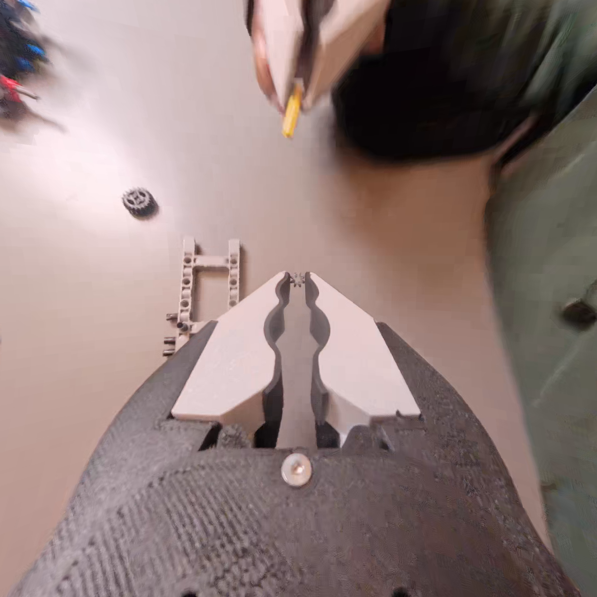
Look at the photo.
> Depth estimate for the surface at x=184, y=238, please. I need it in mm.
About 186 mm.
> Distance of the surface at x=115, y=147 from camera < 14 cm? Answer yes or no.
No.
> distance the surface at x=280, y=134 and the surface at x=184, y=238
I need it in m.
About 0.140 m.
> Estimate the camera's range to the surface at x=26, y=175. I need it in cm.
About 18.3 cm.
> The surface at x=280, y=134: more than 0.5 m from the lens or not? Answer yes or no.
No.
